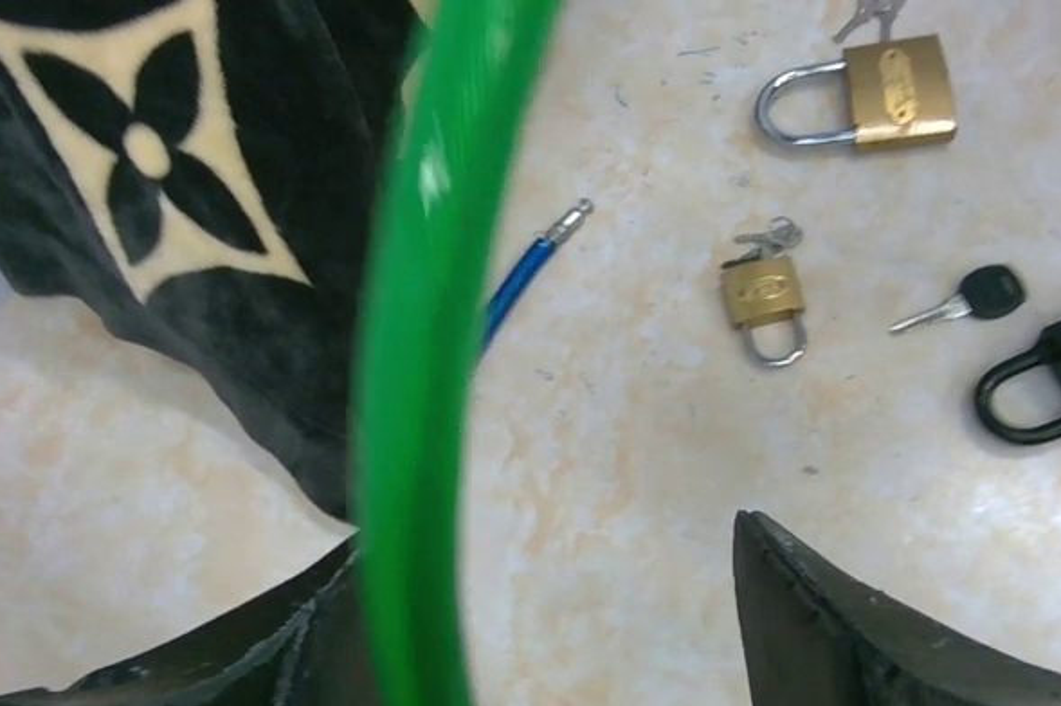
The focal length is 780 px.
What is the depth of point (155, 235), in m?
0.355
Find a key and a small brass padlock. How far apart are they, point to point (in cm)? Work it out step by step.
Key: at (989, 298), depth ≈ 37.0 cm
Small brass padlock: at (761, 283), depth ≈ 39.4 cm
Difference across the image ≈ 10.5 cm
Depth difference = 39.4 − 37.0 = 2.4 cm
Total distance = √(difference across the image² + depth difference²) = √(10.5² + 2.4²) = 10.8 cm
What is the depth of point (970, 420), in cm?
35.9
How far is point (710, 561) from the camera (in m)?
0.363
